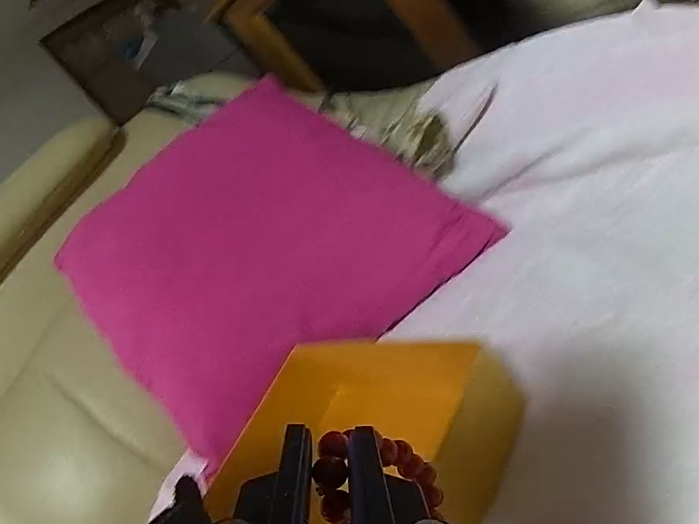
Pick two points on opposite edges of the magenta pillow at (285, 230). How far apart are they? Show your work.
Real size ≈ 35.7 cm
Opposite edges: (121, 364), (384, 151)
Size in pixels = √((384 − 121)² + (364 − 151)²) = 338 px
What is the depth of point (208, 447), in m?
0.431
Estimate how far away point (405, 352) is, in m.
0.309
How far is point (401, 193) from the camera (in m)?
0.460
